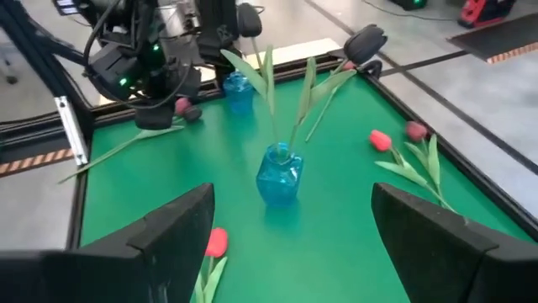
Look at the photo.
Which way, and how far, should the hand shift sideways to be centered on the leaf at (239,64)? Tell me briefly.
Something like 0.048 metres left.
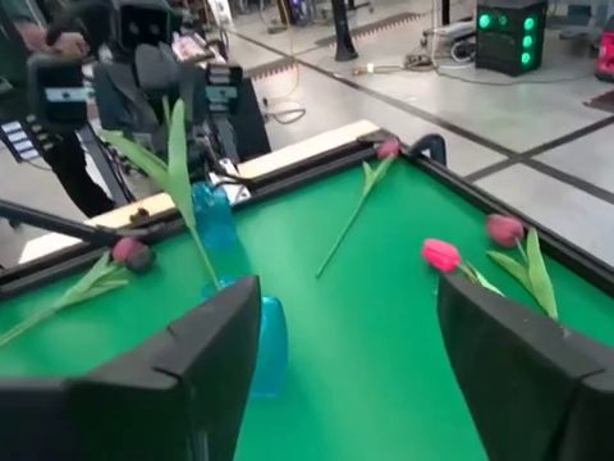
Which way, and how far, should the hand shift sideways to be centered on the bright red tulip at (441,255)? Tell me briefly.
Something like 0.149 metres right.
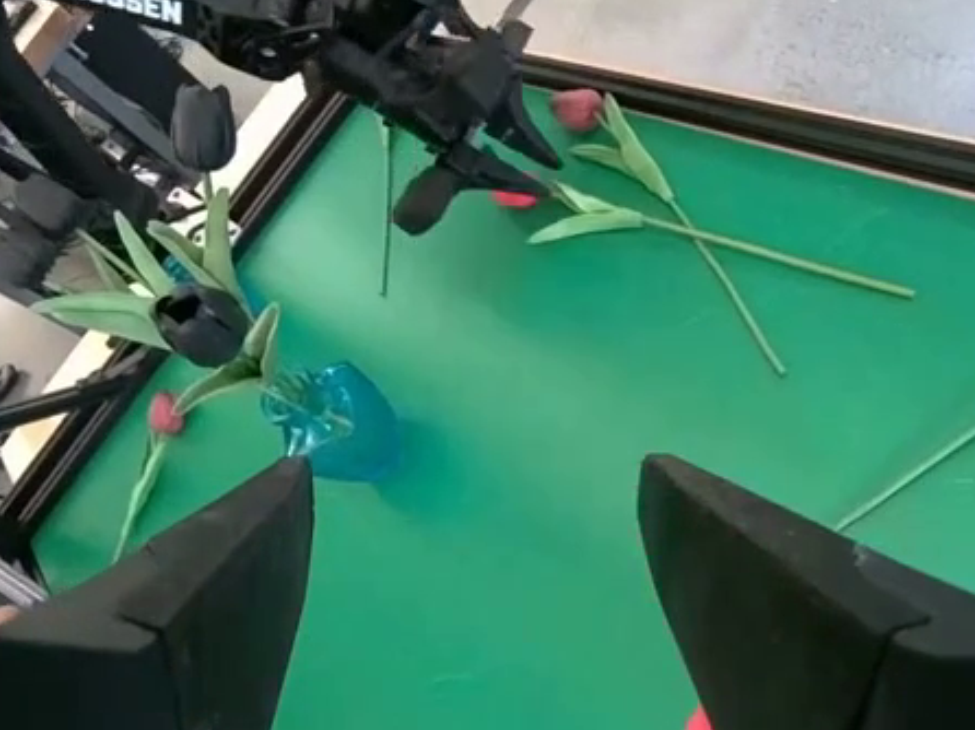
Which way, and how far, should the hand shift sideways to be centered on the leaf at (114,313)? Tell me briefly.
Something like 0.204 metres left.
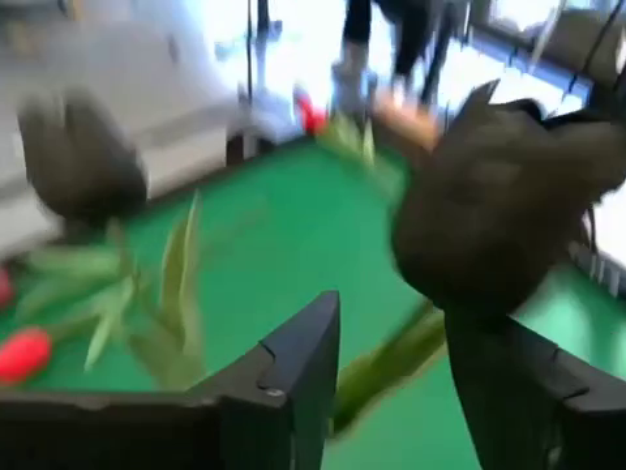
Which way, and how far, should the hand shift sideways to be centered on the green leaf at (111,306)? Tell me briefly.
Something like 0.241 metres left.
